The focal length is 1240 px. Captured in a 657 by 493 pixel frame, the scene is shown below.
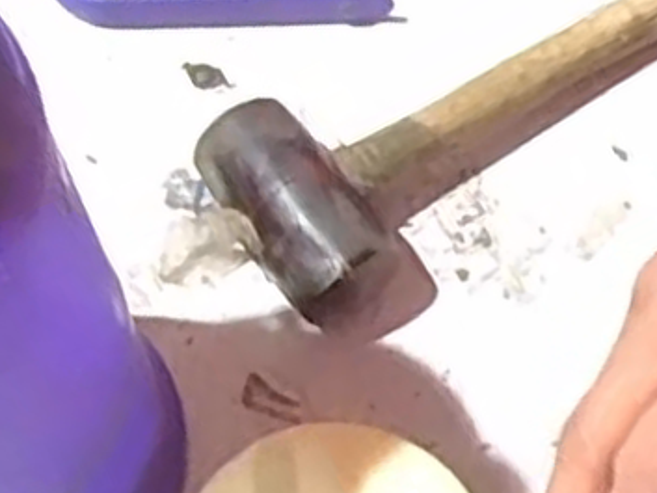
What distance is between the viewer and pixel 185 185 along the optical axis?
2.145ft

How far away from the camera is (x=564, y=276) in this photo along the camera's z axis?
0.63 m

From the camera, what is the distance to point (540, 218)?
640 millimetres

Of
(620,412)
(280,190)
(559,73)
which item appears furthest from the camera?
(559,73)

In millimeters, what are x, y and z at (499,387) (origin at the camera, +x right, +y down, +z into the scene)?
(81, 67, 600)

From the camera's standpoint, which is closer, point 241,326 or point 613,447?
point 613,447

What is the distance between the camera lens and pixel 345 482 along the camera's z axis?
1.547ft

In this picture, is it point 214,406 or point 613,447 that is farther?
point 214,406

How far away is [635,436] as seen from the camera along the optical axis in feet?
1.18

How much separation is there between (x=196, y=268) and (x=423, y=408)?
0.13 metres

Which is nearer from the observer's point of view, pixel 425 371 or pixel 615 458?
pixel 615 458

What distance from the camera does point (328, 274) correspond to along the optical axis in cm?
56.3

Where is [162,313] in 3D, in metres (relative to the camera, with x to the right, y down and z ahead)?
(-0.083, 0.033, 0.620)

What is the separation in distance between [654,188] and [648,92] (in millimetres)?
58

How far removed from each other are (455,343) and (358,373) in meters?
0.05

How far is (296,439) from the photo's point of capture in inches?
18.85

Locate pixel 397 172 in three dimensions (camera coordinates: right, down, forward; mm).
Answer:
(34, -37, 623)

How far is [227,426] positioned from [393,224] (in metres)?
0.13

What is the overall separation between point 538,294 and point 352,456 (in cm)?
18.5

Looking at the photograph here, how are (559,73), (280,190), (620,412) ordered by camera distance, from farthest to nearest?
(559,73) > (280,190) > (620,412)

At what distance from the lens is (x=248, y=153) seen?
1.933ft

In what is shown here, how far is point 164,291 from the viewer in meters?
0.62

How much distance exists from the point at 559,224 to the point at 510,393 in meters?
0.10
